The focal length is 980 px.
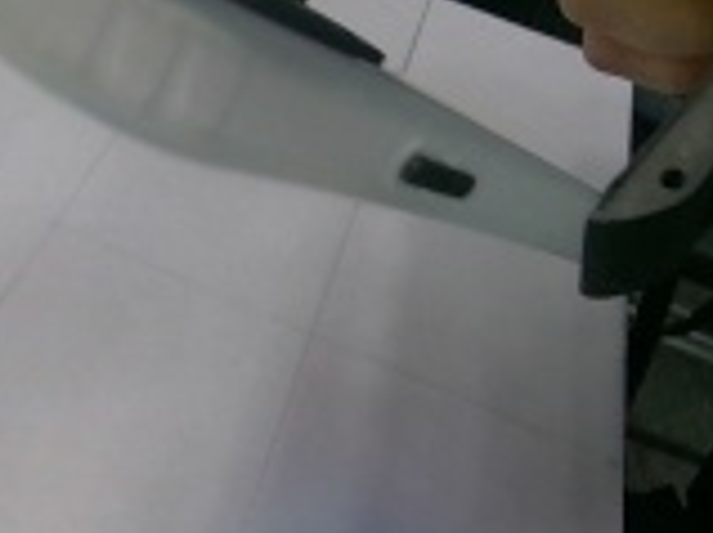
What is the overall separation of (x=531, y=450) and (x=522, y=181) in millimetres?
226

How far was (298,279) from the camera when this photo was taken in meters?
0.335

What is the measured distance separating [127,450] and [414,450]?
8.9 centimetres

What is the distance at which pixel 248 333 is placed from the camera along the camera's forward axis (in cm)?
31.0

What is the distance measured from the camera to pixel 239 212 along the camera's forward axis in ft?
1.139

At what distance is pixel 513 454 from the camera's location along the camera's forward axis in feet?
1.034

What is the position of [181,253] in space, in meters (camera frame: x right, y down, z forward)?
(-0.060, -0.005, 0.325)

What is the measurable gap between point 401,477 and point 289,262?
87mm

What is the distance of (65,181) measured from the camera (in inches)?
12.93

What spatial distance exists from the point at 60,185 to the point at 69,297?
2.00 inches

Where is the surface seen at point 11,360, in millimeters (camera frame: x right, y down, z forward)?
(-100, 27, 271)

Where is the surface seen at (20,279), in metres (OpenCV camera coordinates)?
(-0.105, 0.004, 0.292)

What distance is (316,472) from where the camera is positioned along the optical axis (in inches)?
11.14

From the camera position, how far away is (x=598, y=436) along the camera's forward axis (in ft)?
1.101

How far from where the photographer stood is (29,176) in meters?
0.324

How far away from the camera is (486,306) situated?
360 millimetres
